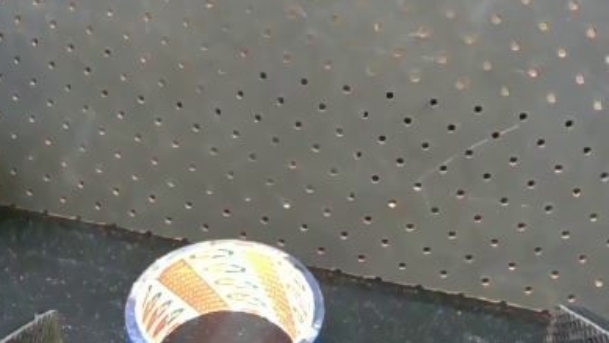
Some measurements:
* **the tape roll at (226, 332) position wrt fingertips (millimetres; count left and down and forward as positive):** (+47, +146, +131)
